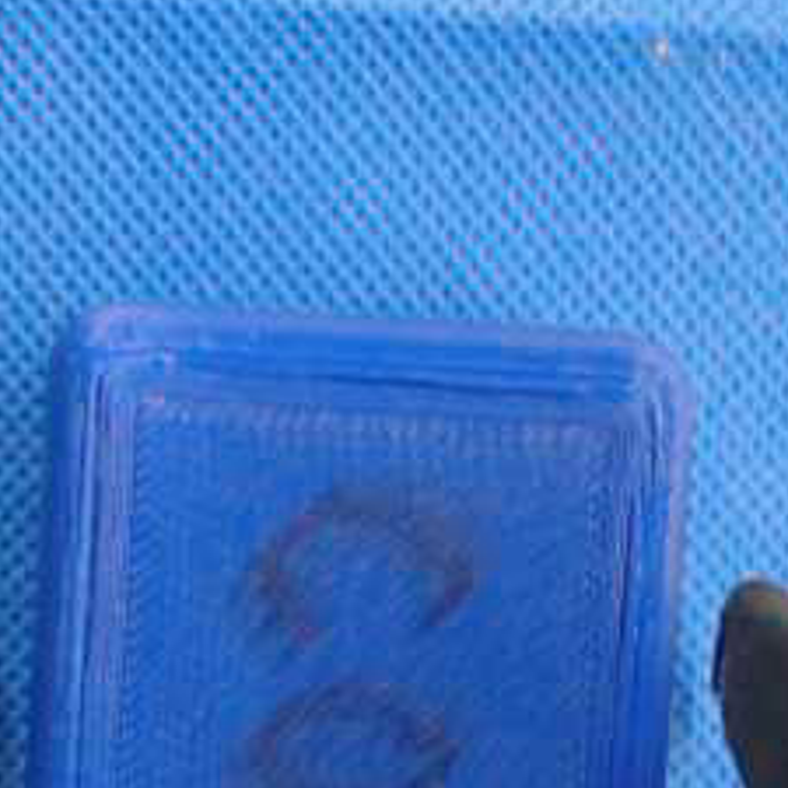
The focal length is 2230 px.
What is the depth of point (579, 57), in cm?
17.4
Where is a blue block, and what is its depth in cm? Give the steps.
Pixel: (369, 562)
Edges: (43, 627), (669, 664)
Apparent span = √((669 − 43)² + (664 − 627)²) = 627 px
True span ≈ 4.1 cm
Depth = focal length × true span ÷ apparent span = 2230 × 4.1 ÷ 627 = 14.6 cm
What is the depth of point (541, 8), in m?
0.173
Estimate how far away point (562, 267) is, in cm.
17.5
